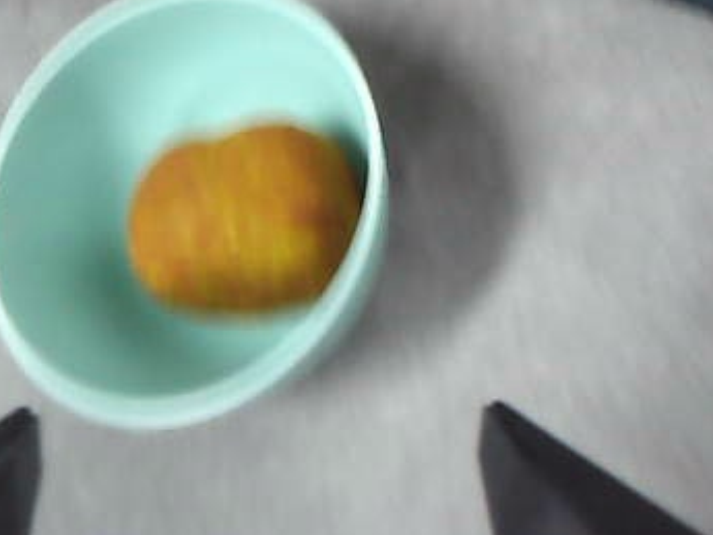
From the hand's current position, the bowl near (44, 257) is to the left.
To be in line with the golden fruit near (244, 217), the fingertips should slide four millimetres left.
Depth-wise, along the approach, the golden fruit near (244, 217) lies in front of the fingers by one hundred twenty-three millimetres.
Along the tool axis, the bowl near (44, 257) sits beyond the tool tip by one hundred fifty-three millimetres.
